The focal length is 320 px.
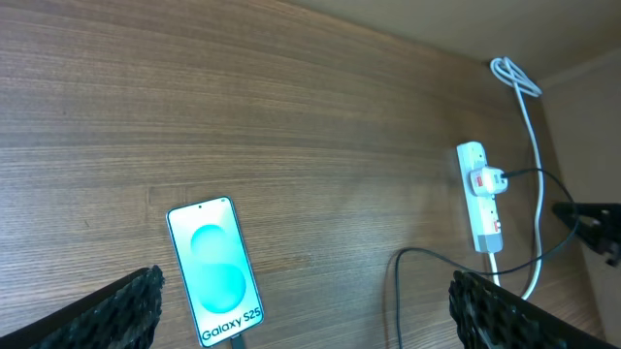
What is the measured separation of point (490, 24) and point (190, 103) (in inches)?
22.49

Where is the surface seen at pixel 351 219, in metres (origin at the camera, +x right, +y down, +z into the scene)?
(0.057, 0.062, 0.443)

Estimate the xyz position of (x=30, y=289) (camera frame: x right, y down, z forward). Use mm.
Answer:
(-237, 97, 263)

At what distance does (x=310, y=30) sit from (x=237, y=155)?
0.790 feet

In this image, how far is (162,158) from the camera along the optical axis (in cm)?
33.8

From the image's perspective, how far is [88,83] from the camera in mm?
319

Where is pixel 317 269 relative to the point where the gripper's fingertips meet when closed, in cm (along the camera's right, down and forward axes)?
(0.9, 8.7, 30.4)

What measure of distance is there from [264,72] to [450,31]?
1.307ft

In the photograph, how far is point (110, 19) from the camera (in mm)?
343

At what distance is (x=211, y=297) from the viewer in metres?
0.324

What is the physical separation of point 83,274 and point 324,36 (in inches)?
17.32

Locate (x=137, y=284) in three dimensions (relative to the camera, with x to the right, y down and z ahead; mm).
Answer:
(-47, 30, 84)

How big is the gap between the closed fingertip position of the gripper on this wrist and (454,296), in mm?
48

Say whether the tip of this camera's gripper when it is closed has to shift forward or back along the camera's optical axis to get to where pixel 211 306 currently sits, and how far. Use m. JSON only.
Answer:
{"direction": "forward", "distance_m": 0.226}

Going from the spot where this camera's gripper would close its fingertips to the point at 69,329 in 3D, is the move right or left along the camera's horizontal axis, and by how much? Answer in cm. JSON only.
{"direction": "left", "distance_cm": 4.7}

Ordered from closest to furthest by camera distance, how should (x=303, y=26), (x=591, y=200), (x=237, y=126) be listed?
1. (x=237, y=126)
2. (x=303, y=26)
3. (x=591, y=200)

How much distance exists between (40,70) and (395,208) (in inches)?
18.19

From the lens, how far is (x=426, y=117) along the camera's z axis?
1.892ft

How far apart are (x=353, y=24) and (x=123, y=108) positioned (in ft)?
1.274

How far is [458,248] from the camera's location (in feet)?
1.775

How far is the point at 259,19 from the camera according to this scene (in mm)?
441

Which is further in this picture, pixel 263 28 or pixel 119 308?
pixel 263 28

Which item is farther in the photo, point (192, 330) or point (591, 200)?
point (591, 200)

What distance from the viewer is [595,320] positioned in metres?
0.727

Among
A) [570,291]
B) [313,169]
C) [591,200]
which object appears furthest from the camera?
[591,200]

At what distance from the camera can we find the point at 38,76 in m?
0.299

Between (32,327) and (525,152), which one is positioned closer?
(32,327)
